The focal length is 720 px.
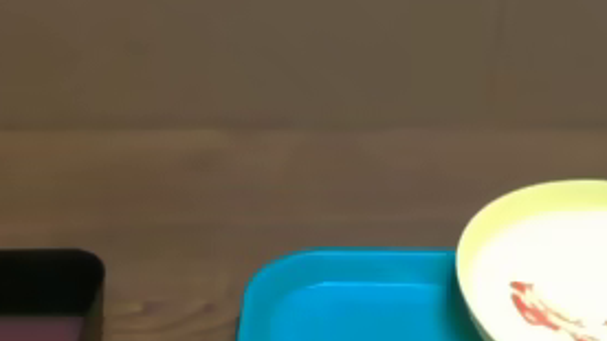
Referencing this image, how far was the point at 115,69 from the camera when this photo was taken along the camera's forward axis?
618 mm

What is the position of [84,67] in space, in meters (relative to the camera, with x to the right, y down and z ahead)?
(-0.189, -0.089, 0.617)

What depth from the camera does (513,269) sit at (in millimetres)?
399

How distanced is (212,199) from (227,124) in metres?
0.14

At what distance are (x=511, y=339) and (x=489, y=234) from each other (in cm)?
7.5

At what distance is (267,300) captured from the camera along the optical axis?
1.273 feet

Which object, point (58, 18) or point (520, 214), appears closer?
point (520, 214)

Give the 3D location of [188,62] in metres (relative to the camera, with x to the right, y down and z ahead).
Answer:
(-0.100, -0.091, 0.617)

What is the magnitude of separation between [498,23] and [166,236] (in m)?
0.33

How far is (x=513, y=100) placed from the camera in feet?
2.09

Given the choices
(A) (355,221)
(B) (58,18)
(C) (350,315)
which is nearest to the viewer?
(C) (350,315)

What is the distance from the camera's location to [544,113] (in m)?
0.64

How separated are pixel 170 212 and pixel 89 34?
20.2 centimetres

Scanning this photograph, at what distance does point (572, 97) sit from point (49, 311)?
0.47m

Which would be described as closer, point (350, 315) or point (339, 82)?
point (350, 315)

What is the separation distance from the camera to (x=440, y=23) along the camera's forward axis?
60.7 centimetres

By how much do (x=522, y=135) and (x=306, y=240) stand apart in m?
0.25

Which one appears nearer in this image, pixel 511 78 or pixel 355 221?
pixel 355 221

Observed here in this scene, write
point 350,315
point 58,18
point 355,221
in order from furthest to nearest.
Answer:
point 58,18, point 355,221, point 350,315

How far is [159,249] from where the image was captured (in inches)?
17.66

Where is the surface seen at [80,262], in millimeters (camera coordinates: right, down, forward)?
(-116, 48, 364)

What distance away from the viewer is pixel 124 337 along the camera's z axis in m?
0.37

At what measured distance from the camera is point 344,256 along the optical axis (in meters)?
0.41
